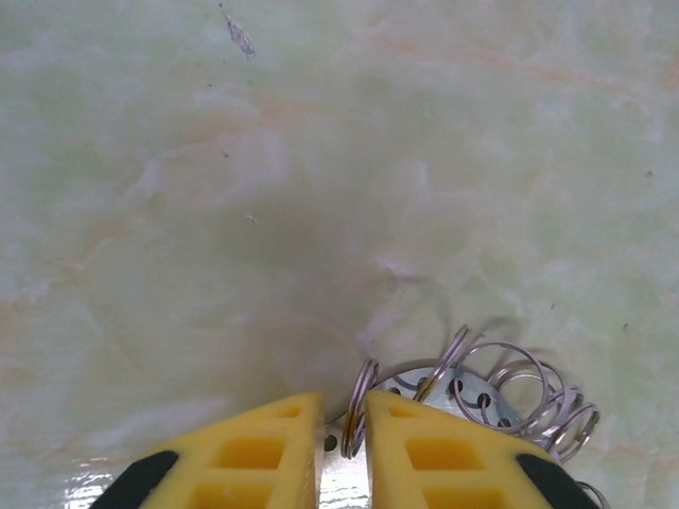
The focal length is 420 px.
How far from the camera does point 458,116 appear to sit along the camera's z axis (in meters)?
0.109

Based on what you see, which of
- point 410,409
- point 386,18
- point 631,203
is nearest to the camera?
point 410,409

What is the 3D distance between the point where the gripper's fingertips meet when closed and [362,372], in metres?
0.011

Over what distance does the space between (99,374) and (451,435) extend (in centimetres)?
7.4

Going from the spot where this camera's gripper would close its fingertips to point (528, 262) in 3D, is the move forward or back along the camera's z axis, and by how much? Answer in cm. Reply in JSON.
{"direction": "forward", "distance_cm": 2.2}

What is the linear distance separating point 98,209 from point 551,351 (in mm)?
124

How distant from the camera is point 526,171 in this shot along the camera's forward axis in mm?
115

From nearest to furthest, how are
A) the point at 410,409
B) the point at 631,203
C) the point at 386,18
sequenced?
the point at 410,409 < the point at 386,18 < the point at 631,203

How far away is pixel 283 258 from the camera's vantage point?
9.9 cm

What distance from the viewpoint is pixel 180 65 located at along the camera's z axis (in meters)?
0.091

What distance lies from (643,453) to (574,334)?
5.0cm

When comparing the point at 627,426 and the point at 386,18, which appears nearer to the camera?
the point at 386,18

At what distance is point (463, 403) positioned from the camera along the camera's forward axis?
4.44 inches

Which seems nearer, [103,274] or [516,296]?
[103,274]

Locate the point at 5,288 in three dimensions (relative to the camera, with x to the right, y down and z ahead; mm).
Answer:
(-68, 7, 84)

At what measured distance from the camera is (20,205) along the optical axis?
84 millimetres

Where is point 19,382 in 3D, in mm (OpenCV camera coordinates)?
(-66, 26, 85)

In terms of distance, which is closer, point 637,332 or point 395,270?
point 395,270

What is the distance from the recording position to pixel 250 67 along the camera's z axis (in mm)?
94

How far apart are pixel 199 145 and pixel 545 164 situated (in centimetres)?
9.3

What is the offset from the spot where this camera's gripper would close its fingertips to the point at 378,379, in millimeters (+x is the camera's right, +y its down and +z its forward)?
(9, 2, 12)

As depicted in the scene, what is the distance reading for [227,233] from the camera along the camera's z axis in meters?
0.095

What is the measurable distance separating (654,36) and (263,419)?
15.3 centimetres

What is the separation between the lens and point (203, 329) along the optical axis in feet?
0.310

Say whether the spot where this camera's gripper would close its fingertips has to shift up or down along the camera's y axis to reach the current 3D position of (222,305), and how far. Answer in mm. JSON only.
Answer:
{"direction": "up", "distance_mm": 18}

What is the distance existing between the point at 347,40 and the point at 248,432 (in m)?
0.089

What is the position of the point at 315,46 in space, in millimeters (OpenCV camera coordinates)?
(-6, -49, 98)
